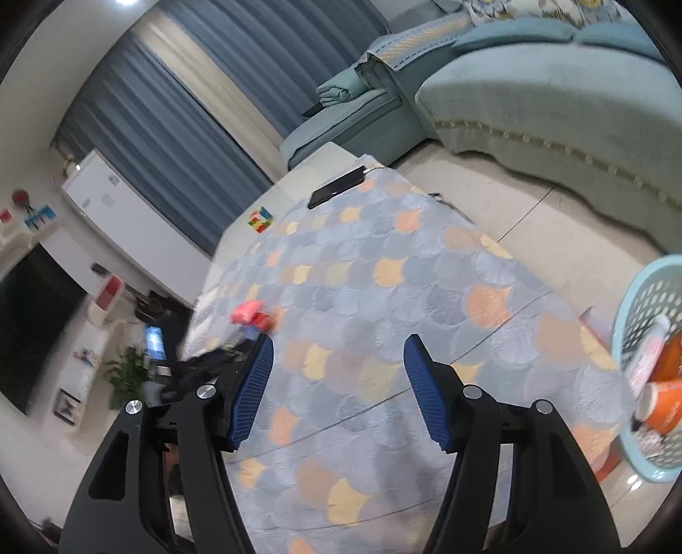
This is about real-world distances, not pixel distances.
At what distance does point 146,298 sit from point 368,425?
2.273 meters

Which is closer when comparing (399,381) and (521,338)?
(521,338)

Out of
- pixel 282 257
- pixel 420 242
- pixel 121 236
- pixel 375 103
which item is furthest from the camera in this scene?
pixel 121 236

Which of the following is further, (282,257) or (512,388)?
(282,257)

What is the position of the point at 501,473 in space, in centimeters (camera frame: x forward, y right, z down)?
(12.6, 11.9, 14.5)

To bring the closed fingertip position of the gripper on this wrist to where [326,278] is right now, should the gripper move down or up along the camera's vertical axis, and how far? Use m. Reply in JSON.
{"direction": "up", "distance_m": 0.034}

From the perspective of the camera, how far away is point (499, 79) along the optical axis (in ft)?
1.655

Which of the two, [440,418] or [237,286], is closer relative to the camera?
[440,418]

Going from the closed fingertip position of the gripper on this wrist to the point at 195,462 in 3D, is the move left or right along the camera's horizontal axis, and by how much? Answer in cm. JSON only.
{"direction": "left", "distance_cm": 3.7}

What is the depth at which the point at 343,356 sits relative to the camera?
296 millimetres

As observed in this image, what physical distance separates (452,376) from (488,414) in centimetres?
2.3

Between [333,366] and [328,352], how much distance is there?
0.080 ft

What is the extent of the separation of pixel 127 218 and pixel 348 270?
2.166 m

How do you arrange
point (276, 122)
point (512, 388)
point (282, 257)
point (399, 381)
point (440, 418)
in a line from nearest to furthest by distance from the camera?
point (440, 418) → point (512, 388) → point (399, 381) → point (282, 257) → point (276, 122)

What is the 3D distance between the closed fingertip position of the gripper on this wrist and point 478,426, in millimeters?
80

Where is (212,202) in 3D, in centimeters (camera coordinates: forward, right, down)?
(215.6, -118.6, -69.4)

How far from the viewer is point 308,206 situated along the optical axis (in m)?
0.636

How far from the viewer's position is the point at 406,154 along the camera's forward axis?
140.8cm

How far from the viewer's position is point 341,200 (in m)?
0.556

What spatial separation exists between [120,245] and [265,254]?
6.091ft

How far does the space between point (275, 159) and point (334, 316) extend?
7.067ft

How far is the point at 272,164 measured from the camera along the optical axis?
83.75 inches

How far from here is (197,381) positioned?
0.271m

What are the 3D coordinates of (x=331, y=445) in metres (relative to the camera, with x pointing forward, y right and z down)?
(0.227, -0.009, 0.171)

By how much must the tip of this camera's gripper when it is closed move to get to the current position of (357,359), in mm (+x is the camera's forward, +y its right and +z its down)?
(152, 17, 55)

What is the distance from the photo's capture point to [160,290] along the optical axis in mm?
1939

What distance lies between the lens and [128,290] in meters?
1.653
